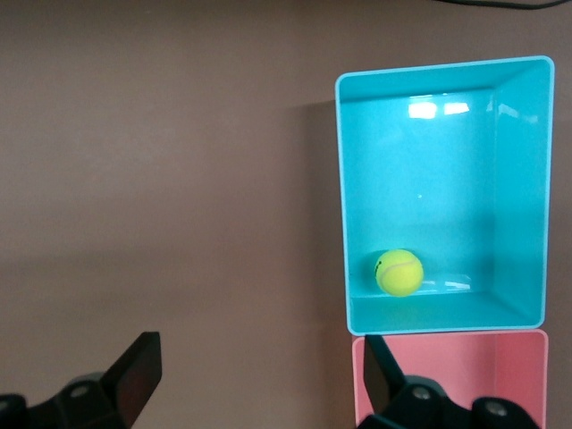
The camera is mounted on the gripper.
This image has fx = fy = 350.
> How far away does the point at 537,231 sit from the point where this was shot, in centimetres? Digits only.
41.0
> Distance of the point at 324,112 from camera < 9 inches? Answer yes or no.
No
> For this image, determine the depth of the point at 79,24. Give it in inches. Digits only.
19.3
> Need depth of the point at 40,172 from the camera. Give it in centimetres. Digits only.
52.7
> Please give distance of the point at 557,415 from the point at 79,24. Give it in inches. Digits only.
36.4
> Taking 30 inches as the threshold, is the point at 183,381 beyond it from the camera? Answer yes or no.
No
